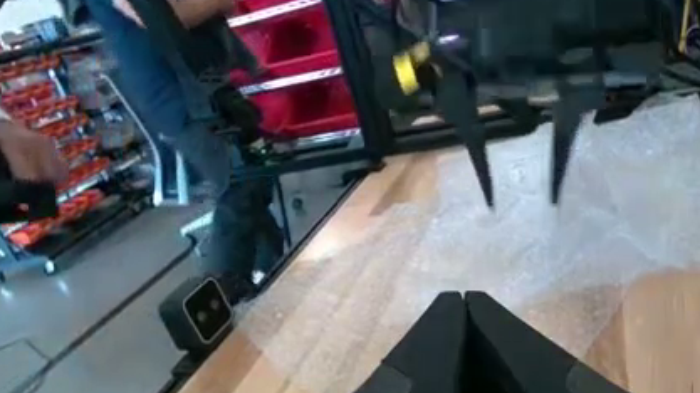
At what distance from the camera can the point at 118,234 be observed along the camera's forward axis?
3.833 meters

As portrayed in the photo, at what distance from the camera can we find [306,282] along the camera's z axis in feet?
1.700

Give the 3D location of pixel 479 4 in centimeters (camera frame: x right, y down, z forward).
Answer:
(7.3, -10.8, 30.5)

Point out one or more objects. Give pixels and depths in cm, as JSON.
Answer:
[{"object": "wrap", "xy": [670, 188], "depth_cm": 45.3}]

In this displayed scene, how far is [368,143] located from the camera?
79.4cm

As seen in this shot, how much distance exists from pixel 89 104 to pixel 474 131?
387.1 centimetres

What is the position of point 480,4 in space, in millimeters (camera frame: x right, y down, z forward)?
(74, -108, 305)

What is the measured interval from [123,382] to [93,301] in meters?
0.913

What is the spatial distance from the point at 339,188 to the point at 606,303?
46.5 cm

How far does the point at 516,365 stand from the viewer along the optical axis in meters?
0.070

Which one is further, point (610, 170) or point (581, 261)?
point (610, 170)

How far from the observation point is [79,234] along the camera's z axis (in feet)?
12.184

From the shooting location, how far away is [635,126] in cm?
57.8

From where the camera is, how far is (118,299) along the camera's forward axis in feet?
9.190

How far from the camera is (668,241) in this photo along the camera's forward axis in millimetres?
384

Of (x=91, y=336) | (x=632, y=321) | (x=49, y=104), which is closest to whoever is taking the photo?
(x=632, y=321)

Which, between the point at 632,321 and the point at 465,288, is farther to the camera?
the point at 465,288

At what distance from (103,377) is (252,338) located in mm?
2012
